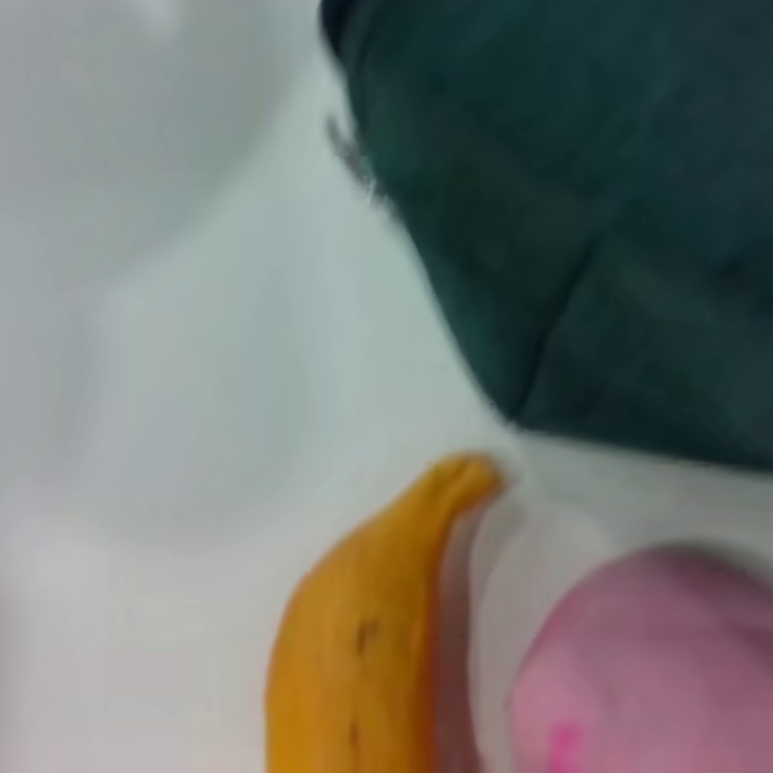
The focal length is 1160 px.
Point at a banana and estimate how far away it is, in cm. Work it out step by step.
Location: (351, 662)
Opposite edges: (294, 595), (437, 628)
Size in pixels = sqrt((437 - 294)^2 + (628 - 595)^2) = 147 px
Real size: about 3.1 cm
Depth = focal length * real size / size in pixels = 1160 * 3.1 / 147 = 24.5 cm
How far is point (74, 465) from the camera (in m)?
0.30
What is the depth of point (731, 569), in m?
0.25
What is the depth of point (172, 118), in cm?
32.2
